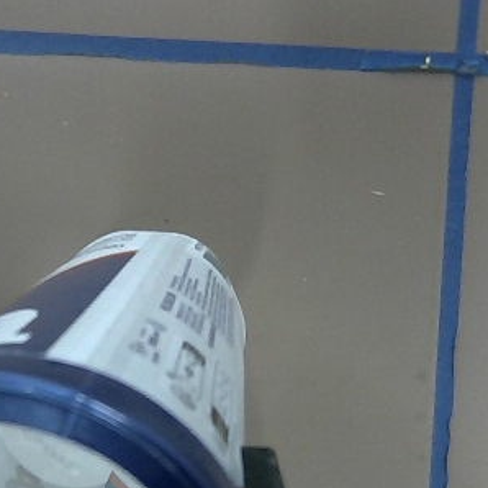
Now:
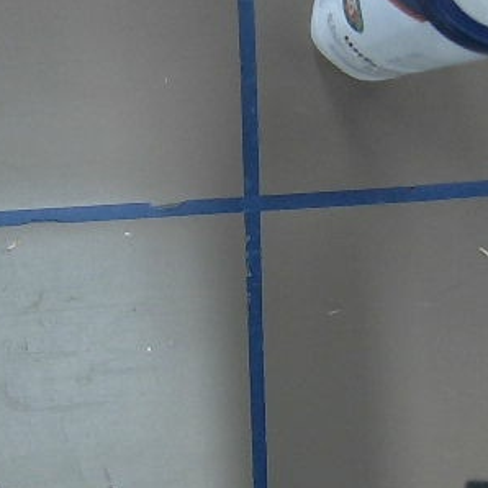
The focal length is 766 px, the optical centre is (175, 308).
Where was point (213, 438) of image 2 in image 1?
out of view
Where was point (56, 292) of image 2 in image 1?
out of view
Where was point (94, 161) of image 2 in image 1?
out of view
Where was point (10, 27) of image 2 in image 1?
out of view
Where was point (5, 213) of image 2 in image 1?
out of view
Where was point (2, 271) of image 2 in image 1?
out of view
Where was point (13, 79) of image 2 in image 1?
out of view
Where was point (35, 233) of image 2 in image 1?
out of view
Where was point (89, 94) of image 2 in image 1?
out of view
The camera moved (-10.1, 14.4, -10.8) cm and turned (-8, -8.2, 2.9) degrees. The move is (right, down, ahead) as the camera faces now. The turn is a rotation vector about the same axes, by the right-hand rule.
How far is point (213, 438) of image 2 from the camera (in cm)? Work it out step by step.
In image 1: out of view, so can't triangulate
Depth ≈ 51.8 cm
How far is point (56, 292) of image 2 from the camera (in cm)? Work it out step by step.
In image 1: out of view, so can't triangulate
Depth ≈ 49.2 cm
